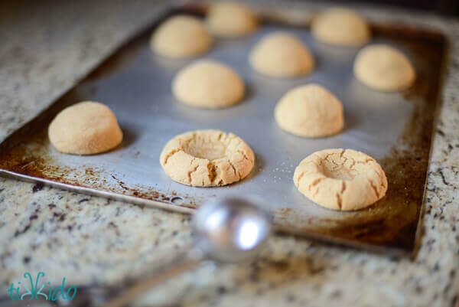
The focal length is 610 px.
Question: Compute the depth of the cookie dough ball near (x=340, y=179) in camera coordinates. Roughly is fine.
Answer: 31 centimetres.

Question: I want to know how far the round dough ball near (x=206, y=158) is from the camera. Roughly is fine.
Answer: 32 centimetres.

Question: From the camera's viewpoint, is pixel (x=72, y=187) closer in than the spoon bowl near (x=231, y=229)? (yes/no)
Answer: No.

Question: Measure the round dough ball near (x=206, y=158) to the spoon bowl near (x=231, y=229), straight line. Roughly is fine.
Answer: 8 centimetres.

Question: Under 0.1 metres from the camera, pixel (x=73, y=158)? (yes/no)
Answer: No.

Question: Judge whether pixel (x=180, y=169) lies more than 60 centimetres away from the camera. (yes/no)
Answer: No.

